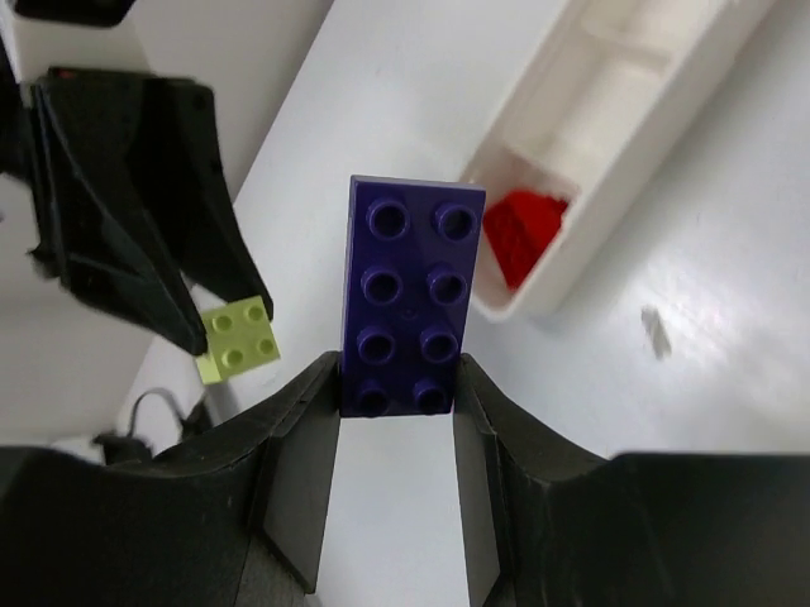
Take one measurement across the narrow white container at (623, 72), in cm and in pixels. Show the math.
True size ≈ 10.3 cm
Edge pixels: (522, 81), (651, 174)
Size in pixels = √((651 − 522)² + (174 − 81)²) = 159 px
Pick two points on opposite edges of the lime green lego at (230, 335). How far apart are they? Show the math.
True size ≈ 2.9 cm
Edge pixels: (221, 307), (242, 372)
Size in pixels = √((242 − 221)² + (372 − 307)²) = 68 px
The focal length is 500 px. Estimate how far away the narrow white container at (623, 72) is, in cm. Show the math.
Depth = focal length × true size / size in pixels = 500 × 10.3 / 159 = 32.4 cm
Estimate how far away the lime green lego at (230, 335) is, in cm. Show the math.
Depth = focal length × true size / size in pixels = 500 × 2.9 / 68 = 21.3 cm
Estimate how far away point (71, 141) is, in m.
0.194
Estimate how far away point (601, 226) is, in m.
0.311
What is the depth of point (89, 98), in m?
0.198
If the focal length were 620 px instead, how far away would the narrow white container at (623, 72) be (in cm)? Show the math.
Depth = focal length × true size / size in pixels = 620 × 10.3 / 159 = 40.2 cm
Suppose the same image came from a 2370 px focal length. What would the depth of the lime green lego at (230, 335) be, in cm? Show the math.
Depth = focal length × true size / size in pixels = 2370 × 2.9 / 68 = 101.1 cm
